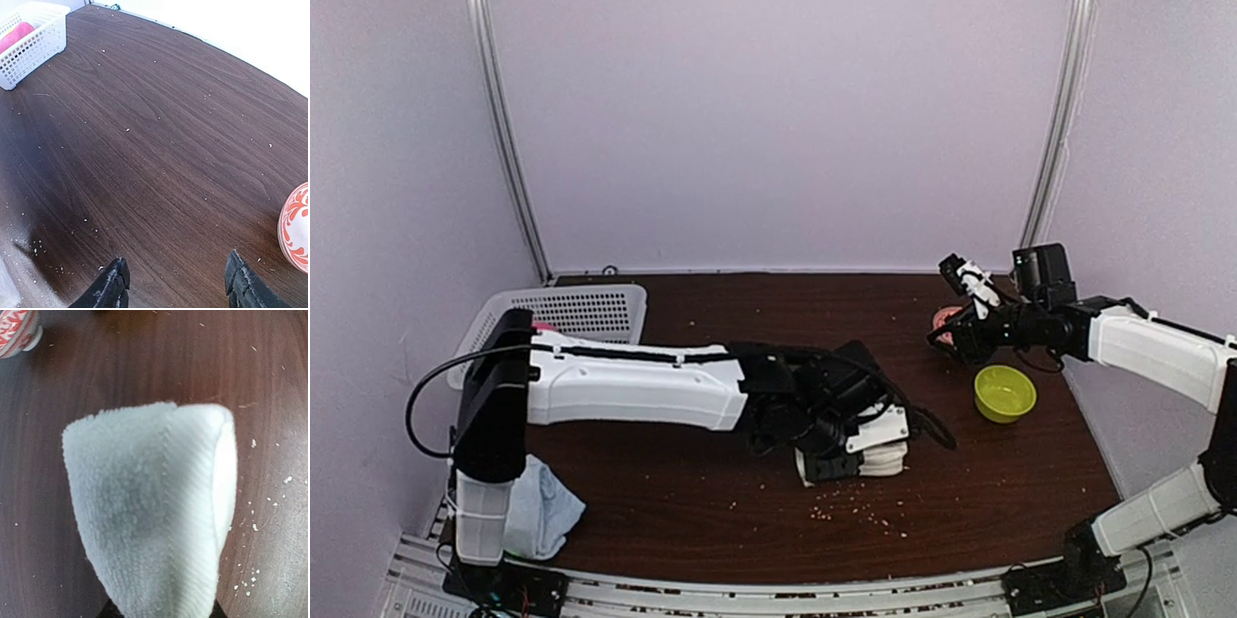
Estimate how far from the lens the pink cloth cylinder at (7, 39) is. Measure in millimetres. 475 millimeters
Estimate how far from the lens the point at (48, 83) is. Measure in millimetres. 430 millimeters
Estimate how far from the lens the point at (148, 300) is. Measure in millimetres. 217 millimeters
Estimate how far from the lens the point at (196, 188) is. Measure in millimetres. 282 millimeters
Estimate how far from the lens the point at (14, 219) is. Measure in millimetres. 280 millimeters
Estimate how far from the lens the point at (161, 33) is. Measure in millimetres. 484 millimeters
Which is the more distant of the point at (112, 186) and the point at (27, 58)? the point at (27, 58)
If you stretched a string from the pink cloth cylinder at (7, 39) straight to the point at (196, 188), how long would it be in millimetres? 644 millimeters
